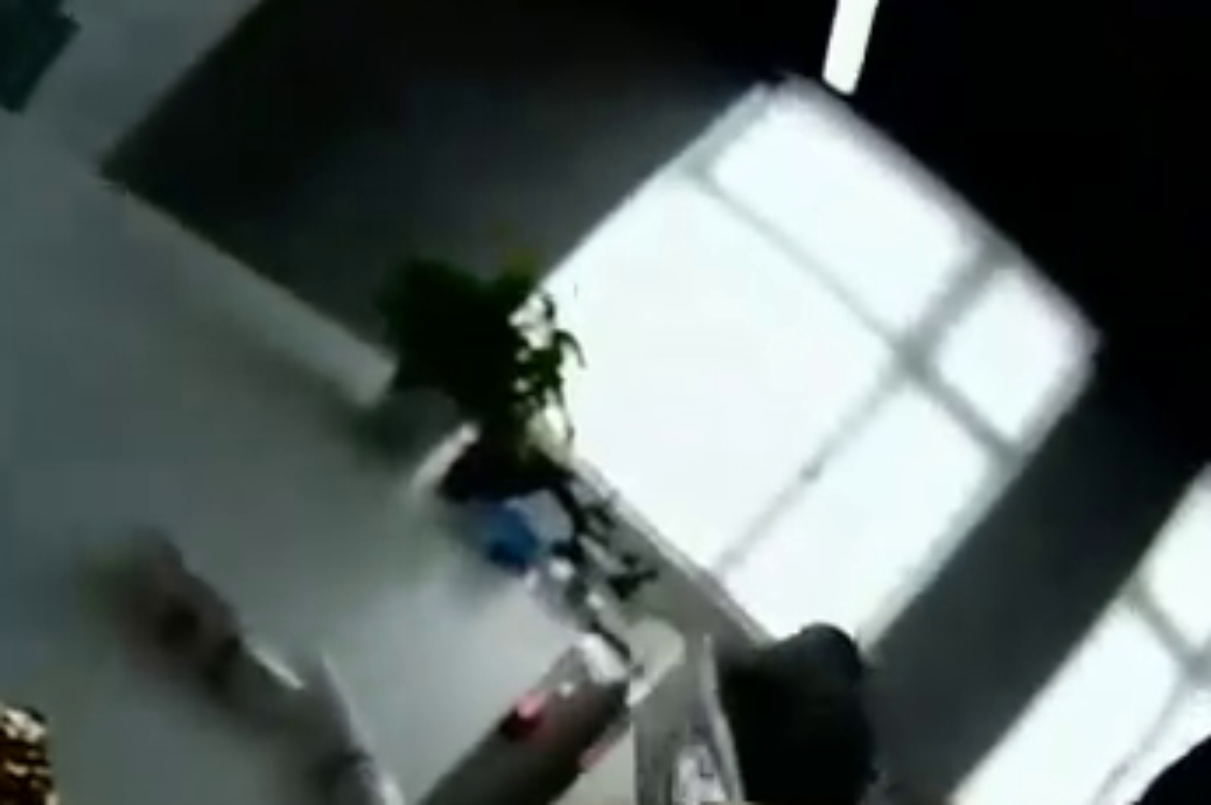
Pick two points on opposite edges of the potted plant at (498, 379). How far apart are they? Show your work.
Real size ≈ 27.5 cm
Edges: (393, 379), (565, 379)
Apparent size = 565 - 393 = 172 px
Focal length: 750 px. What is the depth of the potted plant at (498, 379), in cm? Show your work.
Distance = focal length * real size / apparent size = 750 * 27.5 / 172 = 119.9 cm
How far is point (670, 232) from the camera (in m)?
2.63
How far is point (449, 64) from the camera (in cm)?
262.5
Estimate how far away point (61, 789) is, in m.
0.19
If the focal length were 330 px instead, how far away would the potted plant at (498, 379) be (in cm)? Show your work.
Distance = focal length * real size / apparent size = 330 * 27.5 / 172 = 52.8 cm
